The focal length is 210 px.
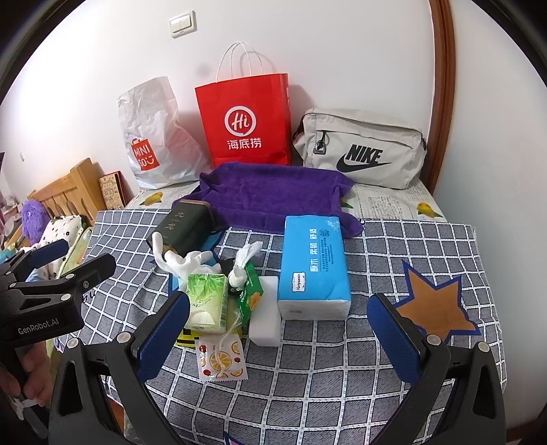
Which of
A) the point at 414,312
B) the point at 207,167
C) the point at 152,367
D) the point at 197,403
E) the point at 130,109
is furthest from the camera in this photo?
the point at 207,167

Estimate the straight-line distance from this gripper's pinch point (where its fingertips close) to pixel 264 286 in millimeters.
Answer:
129

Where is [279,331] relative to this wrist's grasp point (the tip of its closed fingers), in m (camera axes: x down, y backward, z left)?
(0.086, -0.113, -0.001)

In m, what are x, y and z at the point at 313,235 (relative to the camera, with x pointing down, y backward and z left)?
(0.004, -0.302, -0.052)

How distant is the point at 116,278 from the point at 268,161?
47.6cm

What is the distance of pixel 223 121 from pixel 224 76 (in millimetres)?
185

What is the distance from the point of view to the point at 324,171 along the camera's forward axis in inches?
19.56

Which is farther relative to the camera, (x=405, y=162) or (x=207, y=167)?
(x=207, y=167)

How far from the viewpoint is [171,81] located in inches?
19.76

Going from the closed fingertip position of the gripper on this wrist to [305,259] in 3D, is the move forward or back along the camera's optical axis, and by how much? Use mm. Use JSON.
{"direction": "forward", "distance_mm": 141}

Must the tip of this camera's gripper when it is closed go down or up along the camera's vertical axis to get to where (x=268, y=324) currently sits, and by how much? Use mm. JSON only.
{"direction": "down", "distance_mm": 70}

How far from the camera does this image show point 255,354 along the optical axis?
236 millimetres

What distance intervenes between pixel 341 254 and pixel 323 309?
0.255 ft

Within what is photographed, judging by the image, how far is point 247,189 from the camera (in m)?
0.509

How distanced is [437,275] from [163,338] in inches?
15.55

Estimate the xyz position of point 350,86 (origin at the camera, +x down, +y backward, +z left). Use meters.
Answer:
(-0.435, -0.485, -0.217)

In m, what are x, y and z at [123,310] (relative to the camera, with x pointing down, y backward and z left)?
(0.135, -0.278, 0.269)

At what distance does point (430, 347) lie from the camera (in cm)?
5.5

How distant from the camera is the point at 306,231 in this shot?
311 millimetres

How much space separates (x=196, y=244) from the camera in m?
0.363

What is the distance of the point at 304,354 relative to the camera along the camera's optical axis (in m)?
0.232

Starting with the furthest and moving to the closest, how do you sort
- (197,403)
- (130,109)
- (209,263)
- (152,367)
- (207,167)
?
(207,167)
(130,109)
(209,263)
(197,403)
(152,367)

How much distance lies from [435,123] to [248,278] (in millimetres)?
724

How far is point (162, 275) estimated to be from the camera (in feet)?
1.109

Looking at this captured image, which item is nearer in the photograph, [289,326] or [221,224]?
[289,326]

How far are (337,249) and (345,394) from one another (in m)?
0.190

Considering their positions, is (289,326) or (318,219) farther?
(318,219)
